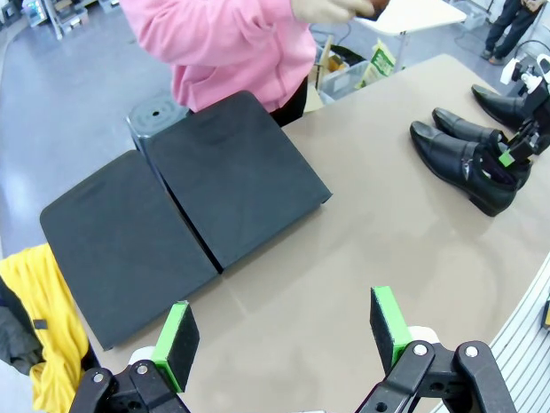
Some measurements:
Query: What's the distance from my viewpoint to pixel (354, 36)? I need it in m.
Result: 2.400 meters
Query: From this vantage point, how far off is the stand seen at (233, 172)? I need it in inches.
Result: 20.2 inches
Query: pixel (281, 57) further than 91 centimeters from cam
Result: No
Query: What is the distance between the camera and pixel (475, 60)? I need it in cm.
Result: 245.6 centimeters
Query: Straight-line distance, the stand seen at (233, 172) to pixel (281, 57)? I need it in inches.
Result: 11.4 inches
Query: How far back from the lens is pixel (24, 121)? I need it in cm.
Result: 214.0 centimeters
